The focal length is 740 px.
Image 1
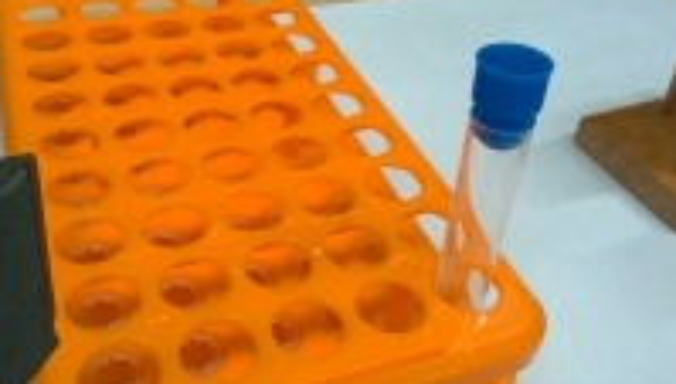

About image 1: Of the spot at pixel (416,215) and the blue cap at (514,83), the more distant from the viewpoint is the spot at pixel (416,215).
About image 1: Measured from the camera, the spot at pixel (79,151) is 231 mm away.
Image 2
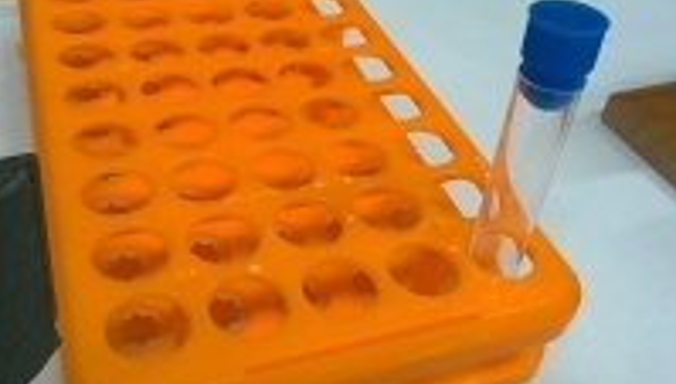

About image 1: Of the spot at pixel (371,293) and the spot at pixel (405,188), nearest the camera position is the spot at pixel (371,293).
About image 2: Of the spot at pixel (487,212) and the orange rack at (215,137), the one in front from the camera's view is the spot at pixel (487,212).
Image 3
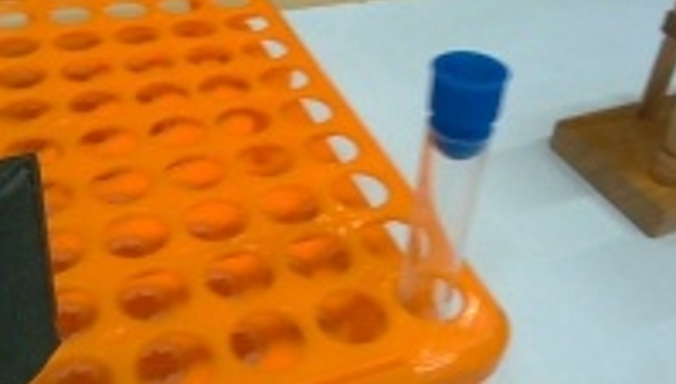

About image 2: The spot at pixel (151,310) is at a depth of 168 mm.
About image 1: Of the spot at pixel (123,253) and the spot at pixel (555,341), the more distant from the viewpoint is the spot at pixel (555,341).
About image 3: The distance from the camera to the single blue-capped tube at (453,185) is 169 mm.
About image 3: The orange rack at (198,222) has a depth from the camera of 212 mm.
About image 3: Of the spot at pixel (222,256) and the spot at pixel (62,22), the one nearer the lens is the spot at pixel (222,256).
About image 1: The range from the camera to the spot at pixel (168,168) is 226 mm.
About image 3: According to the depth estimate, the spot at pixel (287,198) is 222 mm from the camera.
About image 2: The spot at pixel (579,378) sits 226 mm from the camera.
